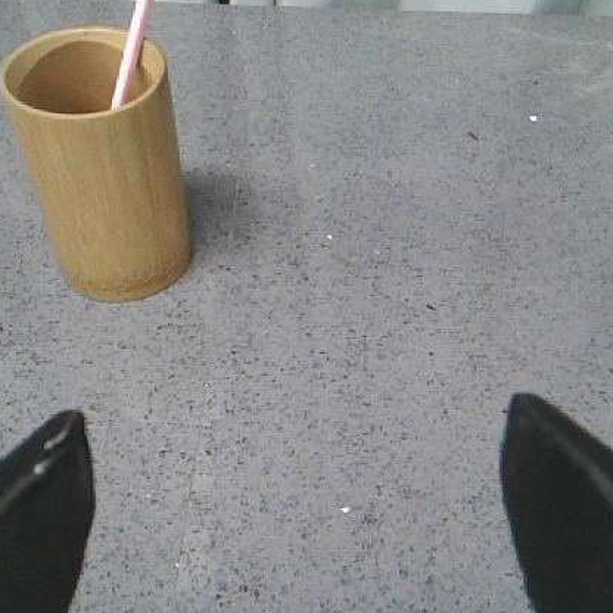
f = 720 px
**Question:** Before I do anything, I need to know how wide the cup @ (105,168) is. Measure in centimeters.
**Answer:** 7.3 cm

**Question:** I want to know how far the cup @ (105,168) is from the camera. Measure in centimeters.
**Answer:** 34.1 cm

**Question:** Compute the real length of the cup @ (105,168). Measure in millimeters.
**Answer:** 146 mm

